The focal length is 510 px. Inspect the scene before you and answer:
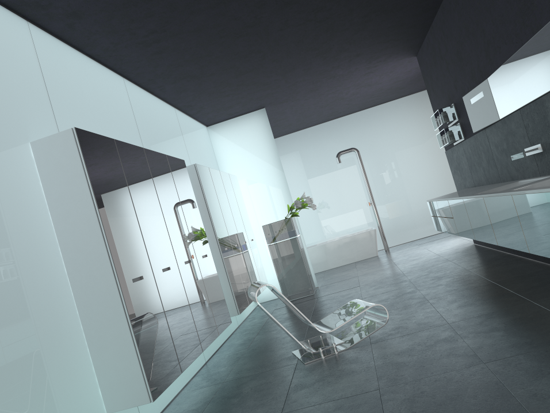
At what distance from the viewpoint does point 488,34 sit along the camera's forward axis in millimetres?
5946

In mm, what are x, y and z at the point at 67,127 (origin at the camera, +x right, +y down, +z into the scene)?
(-1916, -731, 4718)

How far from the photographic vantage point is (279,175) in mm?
10301

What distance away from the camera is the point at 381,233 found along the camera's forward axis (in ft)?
42.8

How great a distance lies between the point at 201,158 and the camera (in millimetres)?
9317

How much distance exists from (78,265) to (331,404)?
2208mm

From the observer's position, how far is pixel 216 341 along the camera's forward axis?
23.0 feet

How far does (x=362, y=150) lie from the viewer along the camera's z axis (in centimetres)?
1386

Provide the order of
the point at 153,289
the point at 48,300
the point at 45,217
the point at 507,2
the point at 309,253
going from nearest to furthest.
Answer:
the point at 48,300 → the point at 45,217 → the point at 153,289 → the point at 507,2 → the point at 309,253

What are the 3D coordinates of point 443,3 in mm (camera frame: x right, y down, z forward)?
(2394, -2878, 7264)

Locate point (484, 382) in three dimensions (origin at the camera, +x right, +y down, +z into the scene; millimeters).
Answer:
(1386, 1160, 3351)

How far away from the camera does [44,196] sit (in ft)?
13.2

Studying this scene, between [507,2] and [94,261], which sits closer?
[94,261]

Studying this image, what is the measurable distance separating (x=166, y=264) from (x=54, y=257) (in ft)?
4.17

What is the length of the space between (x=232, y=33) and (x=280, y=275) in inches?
186

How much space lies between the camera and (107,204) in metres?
4.15

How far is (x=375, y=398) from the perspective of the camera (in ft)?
11.9

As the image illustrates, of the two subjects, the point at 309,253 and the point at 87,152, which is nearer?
the point at 87,152

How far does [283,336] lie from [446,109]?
4.56 m

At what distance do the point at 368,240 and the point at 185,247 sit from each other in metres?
7.73

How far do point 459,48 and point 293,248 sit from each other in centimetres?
439

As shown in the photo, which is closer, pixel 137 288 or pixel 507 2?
pixel 137 288

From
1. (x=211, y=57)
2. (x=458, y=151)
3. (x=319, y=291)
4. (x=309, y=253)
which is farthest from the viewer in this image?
(x=309, y=253)
